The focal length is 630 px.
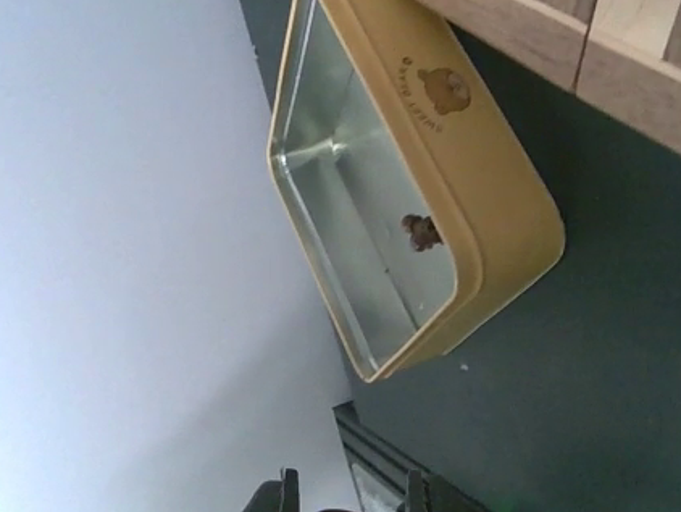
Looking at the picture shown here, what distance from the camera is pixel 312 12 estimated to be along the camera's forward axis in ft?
1.12

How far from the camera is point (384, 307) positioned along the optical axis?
1.447 feet

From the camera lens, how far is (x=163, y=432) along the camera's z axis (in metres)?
0.66

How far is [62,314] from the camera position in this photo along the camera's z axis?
0.62m

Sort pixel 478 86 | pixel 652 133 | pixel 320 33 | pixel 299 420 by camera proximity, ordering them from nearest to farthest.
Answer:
1. pixel 652 133
2. pixel 478 86
3. pixel 320 33
4. pixel 299 420

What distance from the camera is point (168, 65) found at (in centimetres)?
65.4

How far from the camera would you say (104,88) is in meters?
0.63

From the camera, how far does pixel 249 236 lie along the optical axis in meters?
0.68

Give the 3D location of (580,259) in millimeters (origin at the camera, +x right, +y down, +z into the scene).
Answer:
(105, 2, 277)

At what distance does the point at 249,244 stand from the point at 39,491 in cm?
32.9

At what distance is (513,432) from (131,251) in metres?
0.43

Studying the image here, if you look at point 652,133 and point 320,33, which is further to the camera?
point 320,33

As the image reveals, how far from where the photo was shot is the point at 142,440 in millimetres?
650

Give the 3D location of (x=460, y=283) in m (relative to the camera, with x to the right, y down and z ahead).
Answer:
(0.050, 0.012, 0.263)

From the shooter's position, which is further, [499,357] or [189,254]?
[189,254]

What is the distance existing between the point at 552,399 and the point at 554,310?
53mm

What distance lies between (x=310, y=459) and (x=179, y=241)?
0.29 m

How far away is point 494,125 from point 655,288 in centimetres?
10.1

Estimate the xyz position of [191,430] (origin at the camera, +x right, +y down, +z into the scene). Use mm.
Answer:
(-160, 187, 667)

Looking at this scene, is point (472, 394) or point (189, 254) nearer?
point (472, 394)

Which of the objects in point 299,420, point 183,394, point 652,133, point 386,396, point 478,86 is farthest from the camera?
point 299,420

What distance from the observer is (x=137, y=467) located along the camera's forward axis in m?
0.65

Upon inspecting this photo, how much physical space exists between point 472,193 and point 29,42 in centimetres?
52.3
